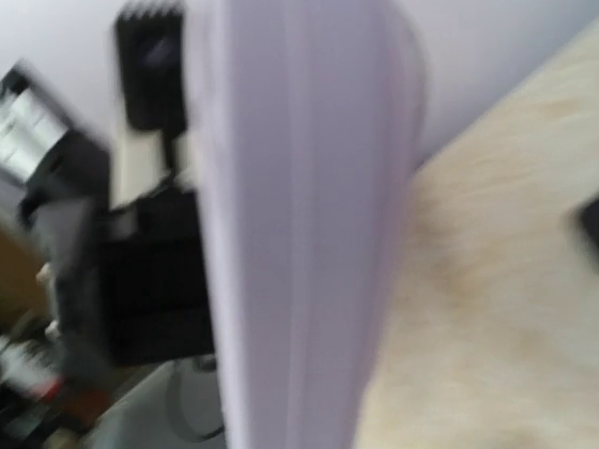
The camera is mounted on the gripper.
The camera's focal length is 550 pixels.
How far away from the viewer does the surface at column 173, row 158 sit (m)? -> 0.230 m
The surface at column 187, row 346 and the surface at column 566, row 98: which is further from the camera? -> the surface at column 566, row 98
Depth check: which is nearer the camera, the surface at column 431, row 244 or the surface at column 465, row 315? -> the surface at column 465, row 315
Looking at this photo, what's the depth of the surface at column 504, row 438 (m)? -> 0.334 m
From the camera, how far is the surface at column 558, row 222 (m)? -> 0.420 m
how far the surface at column 558, row 222 from the surface at column 465, row 315
Report lengths in m. -> 0.107 m
Let me check the distance from the surface at column 187, row 346 to the surface at column 431, row 244. Report lengths in m. -> 0.371 m
